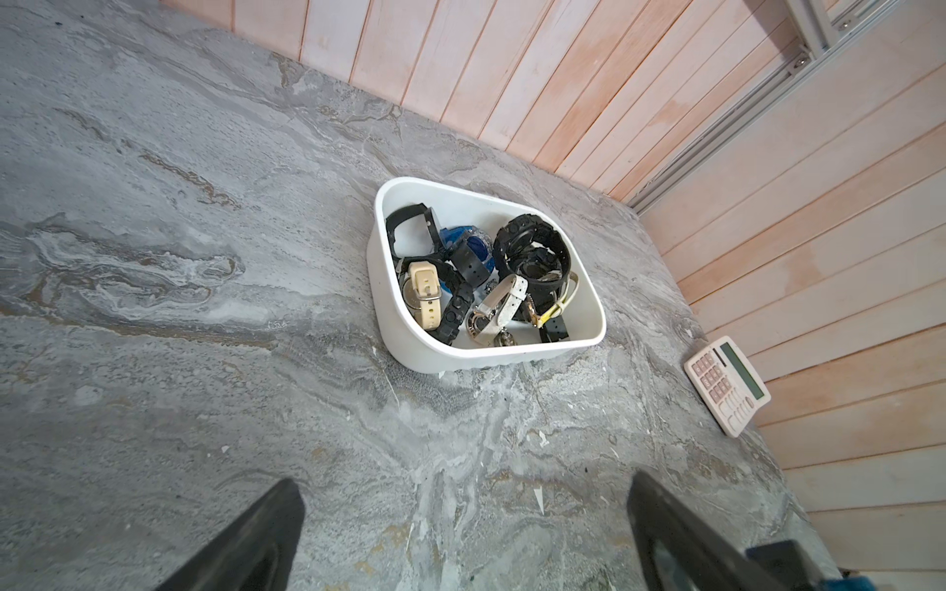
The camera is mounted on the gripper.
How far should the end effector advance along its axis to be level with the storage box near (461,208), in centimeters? That'd be 27.2 centimeters.
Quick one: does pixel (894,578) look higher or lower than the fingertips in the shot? In the shot, pixel (894,578) appears lower than the fingertips.
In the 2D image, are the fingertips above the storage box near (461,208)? No.
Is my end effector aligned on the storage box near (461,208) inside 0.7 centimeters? No.
